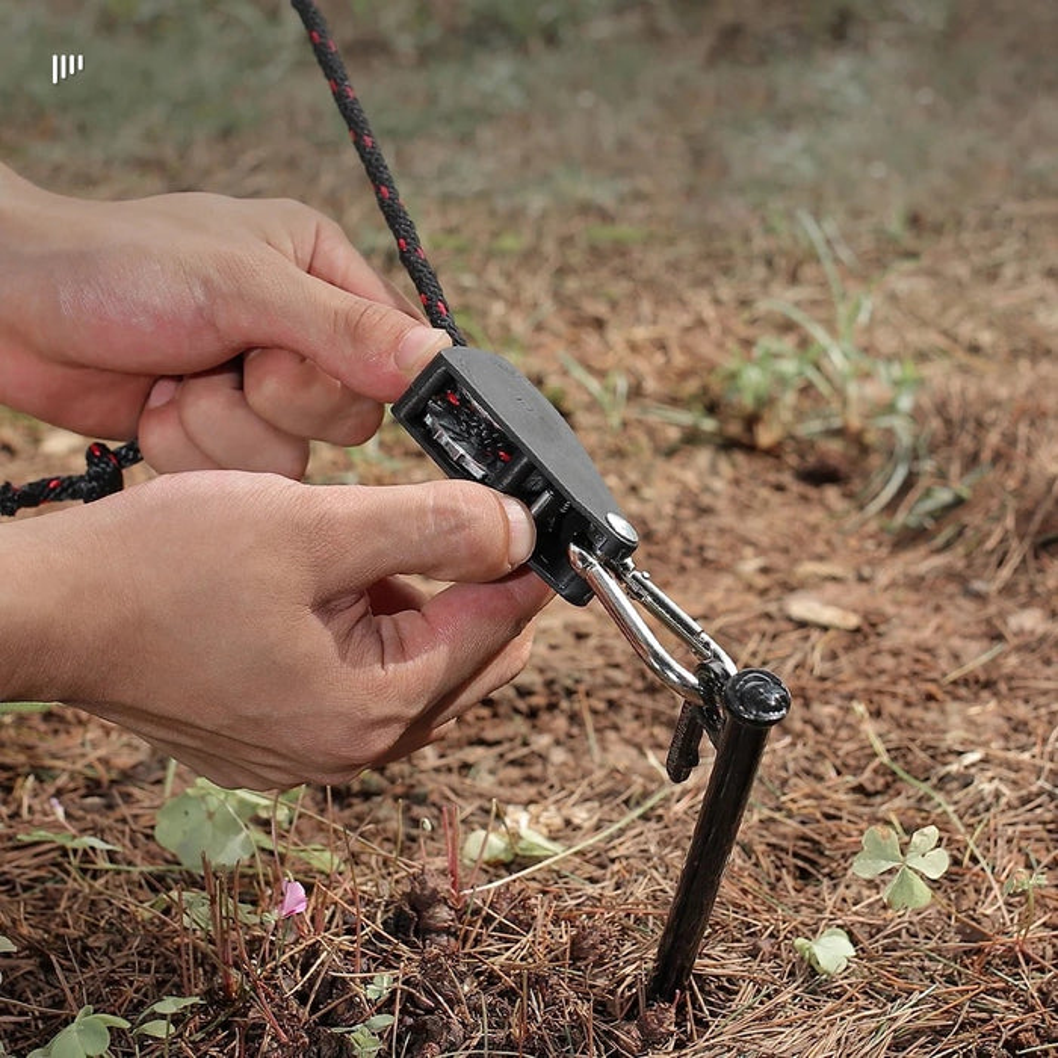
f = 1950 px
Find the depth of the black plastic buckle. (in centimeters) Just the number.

47.8

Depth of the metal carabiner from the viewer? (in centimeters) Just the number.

45.8

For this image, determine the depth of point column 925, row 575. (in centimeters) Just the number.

71.6

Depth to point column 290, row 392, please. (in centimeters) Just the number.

55.7

